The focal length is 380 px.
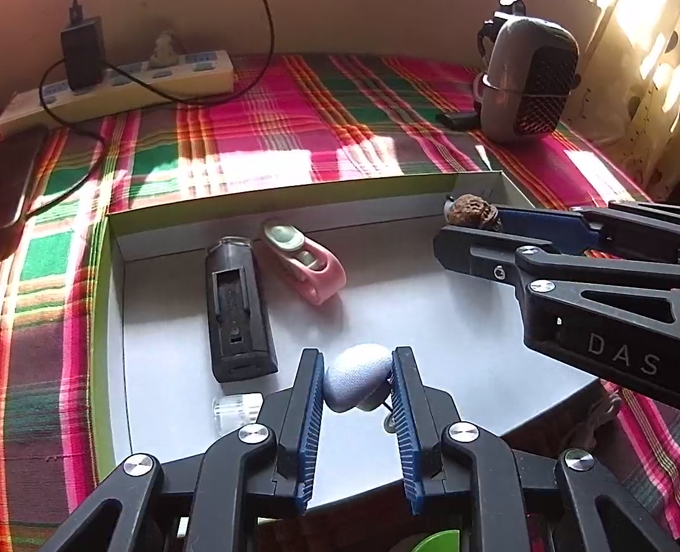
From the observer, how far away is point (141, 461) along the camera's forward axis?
2.61 inches

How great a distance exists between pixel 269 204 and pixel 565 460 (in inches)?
6.84

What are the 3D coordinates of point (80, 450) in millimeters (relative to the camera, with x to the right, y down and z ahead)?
(-112, 76, 124)

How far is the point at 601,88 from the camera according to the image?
1.848 feet

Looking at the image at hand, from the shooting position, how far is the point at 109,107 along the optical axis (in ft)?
0.95

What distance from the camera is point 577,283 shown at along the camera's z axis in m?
0.09

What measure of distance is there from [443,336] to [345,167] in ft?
0.48

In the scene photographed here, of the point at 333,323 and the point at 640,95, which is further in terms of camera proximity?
the point at 640,95

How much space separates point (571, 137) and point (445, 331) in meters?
0.39

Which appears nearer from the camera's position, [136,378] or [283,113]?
[136,378]

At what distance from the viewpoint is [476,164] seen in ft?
1.01

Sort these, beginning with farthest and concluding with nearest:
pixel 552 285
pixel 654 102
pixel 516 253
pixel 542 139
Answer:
pixel 654 102
pixel 542 139
pixel 516 253
pixel 552 285

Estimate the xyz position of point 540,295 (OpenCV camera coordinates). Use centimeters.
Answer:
(5.2, 0.5, 9.0)

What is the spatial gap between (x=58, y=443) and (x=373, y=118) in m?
0.35

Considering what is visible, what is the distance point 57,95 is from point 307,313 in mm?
342

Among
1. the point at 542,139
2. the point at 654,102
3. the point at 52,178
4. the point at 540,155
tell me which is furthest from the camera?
the point at 654,102

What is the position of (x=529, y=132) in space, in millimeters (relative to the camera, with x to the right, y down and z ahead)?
(190, -144, 332)

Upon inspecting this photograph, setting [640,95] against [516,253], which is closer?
[516,253]

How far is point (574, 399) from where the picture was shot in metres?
0.17

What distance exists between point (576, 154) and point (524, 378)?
338mm

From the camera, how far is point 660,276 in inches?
3.17

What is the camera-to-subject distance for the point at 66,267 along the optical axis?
18.1 centimetres

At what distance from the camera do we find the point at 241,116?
0.988 feet
